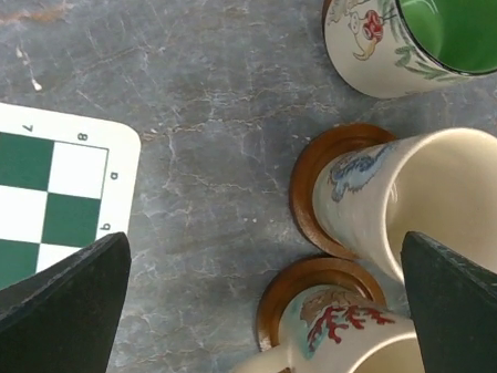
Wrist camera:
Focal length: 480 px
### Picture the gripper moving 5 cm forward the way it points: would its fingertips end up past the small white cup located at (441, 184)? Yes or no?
No

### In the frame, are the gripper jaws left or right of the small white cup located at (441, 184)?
left

